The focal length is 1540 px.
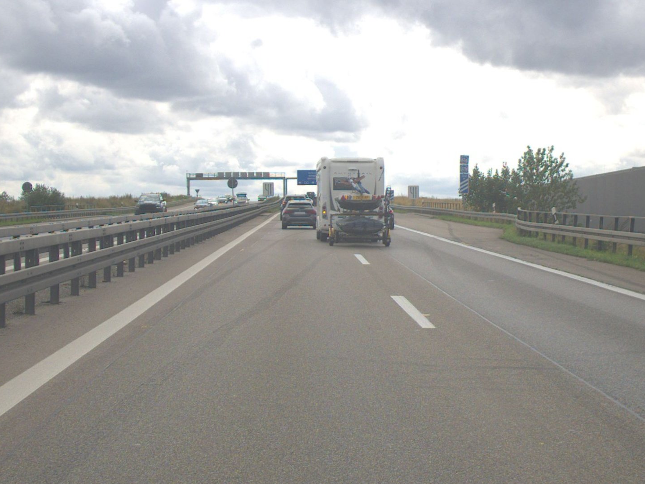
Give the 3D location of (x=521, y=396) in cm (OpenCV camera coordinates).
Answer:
(154, 118, 1188)

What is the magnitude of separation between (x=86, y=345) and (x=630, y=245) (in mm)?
28212

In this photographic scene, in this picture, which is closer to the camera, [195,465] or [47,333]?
[195,465]

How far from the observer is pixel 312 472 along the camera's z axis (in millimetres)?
8604

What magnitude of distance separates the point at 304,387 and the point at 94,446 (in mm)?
3193

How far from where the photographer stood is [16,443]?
31.2ft

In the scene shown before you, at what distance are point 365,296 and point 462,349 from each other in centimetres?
789

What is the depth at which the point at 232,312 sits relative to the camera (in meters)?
20.2

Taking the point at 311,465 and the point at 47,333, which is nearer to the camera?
the point at 311,465

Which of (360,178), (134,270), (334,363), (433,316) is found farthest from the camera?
(360,178)

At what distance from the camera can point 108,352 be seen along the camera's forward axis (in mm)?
15160

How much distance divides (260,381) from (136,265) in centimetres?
1759

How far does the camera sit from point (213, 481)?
27.4 feet

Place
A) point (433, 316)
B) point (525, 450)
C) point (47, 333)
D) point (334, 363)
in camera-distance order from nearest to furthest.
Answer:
1. point (525, 450)
2. point (334, 363)
3. point (47, 333)
4. point (433, 316)

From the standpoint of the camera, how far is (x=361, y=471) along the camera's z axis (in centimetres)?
870

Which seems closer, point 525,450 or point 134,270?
point 525,450

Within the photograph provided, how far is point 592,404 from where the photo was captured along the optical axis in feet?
38.0

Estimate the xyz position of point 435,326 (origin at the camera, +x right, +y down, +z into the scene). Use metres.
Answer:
(1.34, 0.99, 18.26)

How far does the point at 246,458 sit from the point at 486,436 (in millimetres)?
1685

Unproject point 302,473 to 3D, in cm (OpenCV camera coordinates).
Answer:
(-11, 126, 847)

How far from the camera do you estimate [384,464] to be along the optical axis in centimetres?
888

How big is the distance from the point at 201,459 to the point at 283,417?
6.00 feet

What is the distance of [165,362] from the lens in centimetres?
1407
